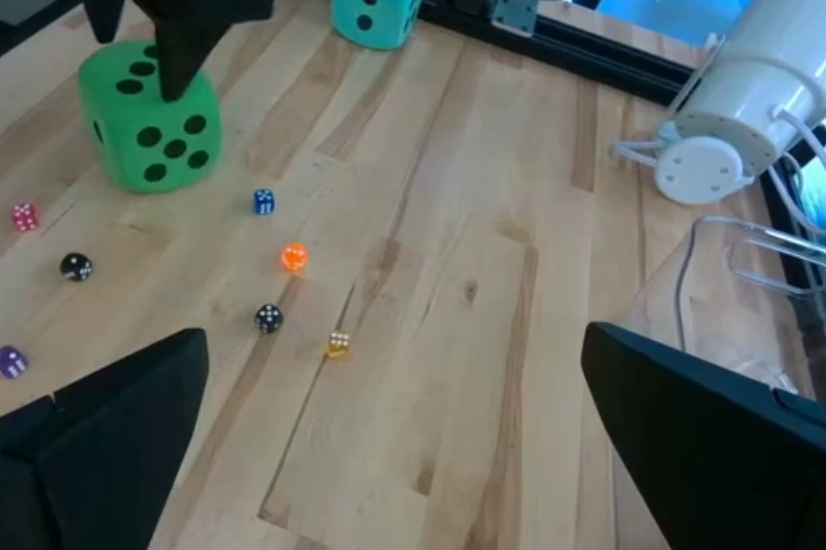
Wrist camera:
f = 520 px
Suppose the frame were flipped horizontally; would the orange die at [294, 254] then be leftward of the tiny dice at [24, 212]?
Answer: yes
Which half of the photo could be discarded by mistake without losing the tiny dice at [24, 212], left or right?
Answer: right
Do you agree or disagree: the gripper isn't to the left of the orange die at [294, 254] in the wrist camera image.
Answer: agree
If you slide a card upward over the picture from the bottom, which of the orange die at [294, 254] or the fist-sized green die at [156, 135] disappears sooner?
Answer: the orange die
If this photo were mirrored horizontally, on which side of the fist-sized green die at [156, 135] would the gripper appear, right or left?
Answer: left
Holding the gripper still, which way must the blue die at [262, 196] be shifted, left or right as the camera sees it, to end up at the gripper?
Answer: right
